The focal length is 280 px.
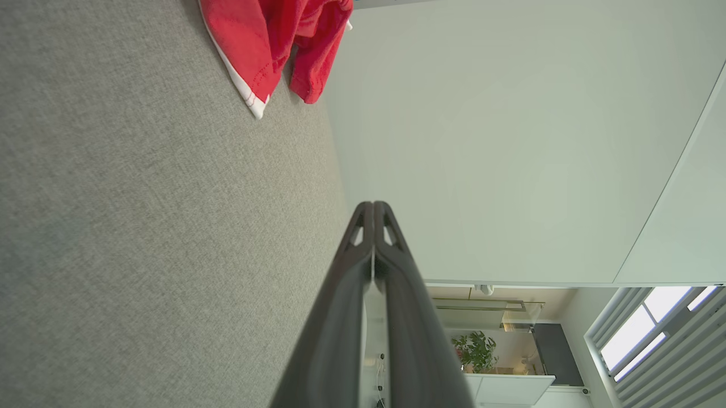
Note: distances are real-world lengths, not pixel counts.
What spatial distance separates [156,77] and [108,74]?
19mm

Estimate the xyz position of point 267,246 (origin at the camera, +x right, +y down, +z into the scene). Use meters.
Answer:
(-0.067, 0.036, 0.197)

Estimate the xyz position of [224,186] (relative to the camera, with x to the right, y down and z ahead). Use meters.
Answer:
(-0.078, -0.005, 0.157)

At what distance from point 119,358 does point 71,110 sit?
10.0cm

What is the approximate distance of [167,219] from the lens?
0.125 m

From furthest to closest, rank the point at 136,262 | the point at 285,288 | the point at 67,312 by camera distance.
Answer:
the point at 285,288, the point at 136,262, the point at 67,312

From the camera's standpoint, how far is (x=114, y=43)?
10.1 centimetres

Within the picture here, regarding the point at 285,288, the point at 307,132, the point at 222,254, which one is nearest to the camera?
the point at 222,254

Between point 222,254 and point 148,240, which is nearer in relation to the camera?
point 148,240

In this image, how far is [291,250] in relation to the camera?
229 mm

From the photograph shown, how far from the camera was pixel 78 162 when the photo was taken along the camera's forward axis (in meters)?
0.093

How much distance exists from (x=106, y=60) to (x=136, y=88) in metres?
0.013

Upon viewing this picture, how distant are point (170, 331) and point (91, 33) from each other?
12.9 cm

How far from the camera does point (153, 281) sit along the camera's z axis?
0.396 ft

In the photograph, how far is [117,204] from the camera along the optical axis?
0.348 ft

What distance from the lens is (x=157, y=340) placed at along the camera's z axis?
124 mm

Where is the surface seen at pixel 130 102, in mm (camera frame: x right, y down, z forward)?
(-94, -38, 108)

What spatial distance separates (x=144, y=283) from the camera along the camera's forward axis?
0.117m

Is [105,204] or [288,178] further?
[288,178]

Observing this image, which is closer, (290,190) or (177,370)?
(177,370)

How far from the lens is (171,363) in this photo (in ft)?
0.430

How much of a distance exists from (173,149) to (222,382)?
13.8cm

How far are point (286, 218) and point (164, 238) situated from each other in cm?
10.2
